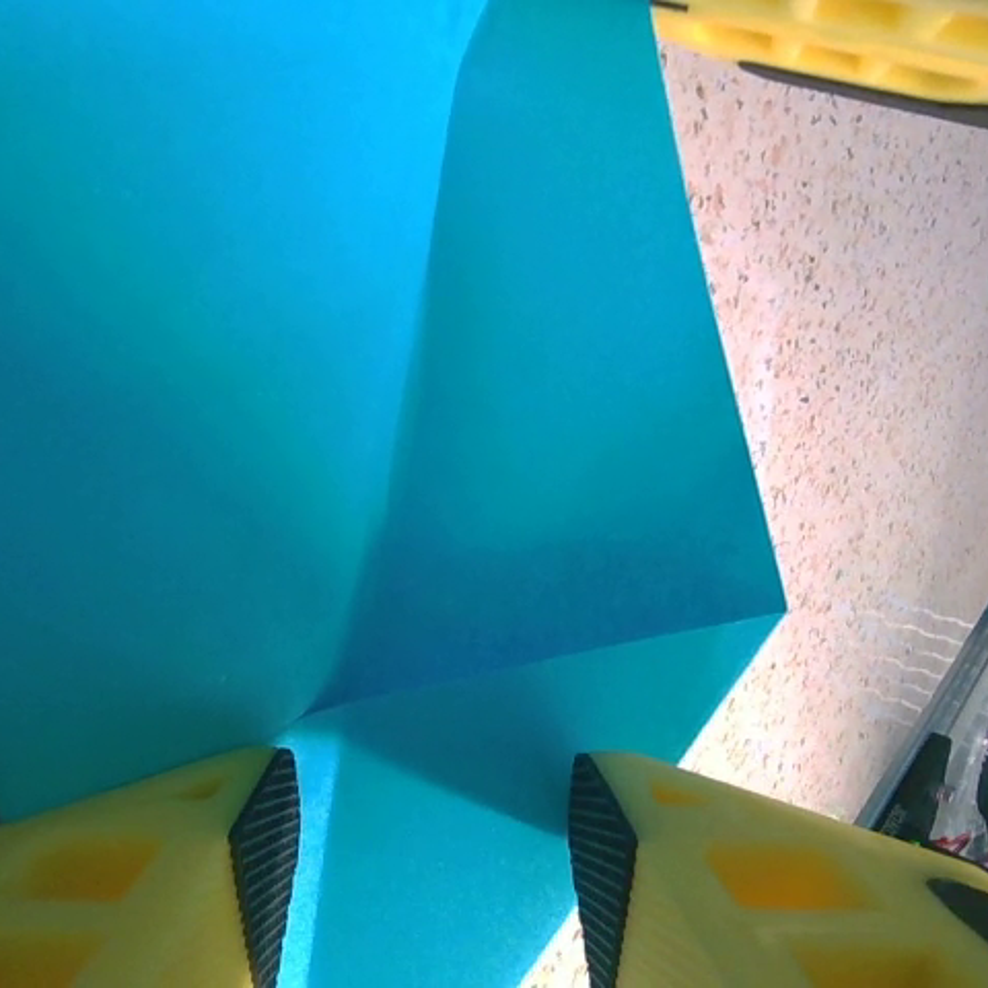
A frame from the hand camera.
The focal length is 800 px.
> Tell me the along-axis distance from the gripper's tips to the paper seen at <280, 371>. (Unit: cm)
1.0cm
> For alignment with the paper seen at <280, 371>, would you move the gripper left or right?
left
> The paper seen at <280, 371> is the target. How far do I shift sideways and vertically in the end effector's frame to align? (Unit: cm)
left by 1.6cm / up by 4.7cm
